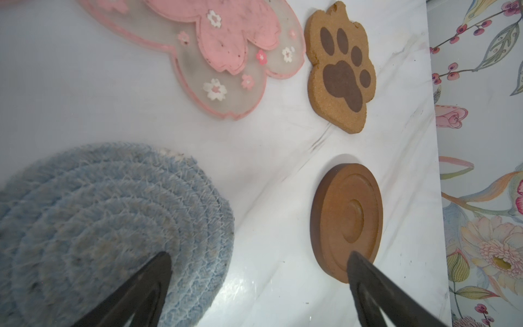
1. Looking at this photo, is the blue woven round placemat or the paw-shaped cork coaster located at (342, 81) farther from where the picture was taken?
The paw-shaped cork coaster
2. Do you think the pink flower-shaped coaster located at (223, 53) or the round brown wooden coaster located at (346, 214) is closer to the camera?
The pink flower-shaped coaster
